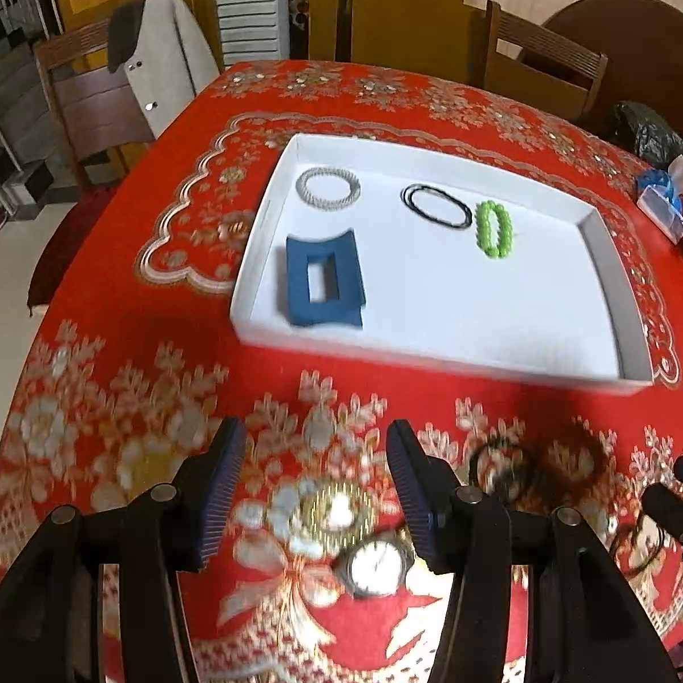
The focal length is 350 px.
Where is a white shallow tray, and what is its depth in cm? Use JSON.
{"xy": [551, 312], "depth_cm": 24.7}
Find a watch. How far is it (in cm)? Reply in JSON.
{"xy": [374, 567], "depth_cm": 16.6}
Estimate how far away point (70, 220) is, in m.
0.733
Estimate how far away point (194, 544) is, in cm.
6.6
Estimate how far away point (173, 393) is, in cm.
21.7
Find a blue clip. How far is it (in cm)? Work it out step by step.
Position in the image: (339, 250)
Edges: (287, 283), (362, 278)
Apparent size = √((362 − 287)² + (283 − 278)²) = 75 px
Physical size ≈ 4.7 cm
Depth = focal length × physical size / apparent size = 350 × 4.7 / 75 = 21.9 cm
